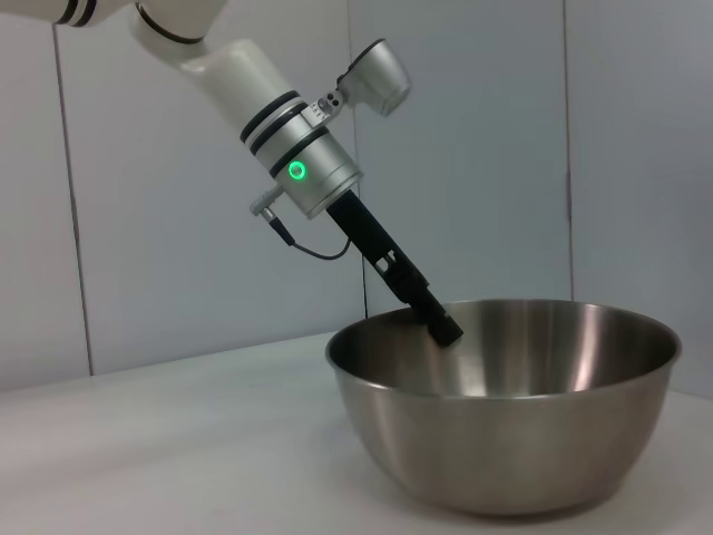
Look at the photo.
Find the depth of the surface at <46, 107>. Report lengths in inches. 28.6 in.
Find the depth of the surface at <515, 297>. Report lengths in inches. 27.8 in.
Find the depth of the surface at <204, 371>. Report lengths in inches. 29.5 in.
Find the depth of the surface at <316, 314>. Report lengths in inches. 35.4 in.
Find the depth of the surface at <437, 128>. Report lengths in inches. 30.4 in.
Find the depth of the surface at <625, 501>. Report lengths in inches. 15.7 in.
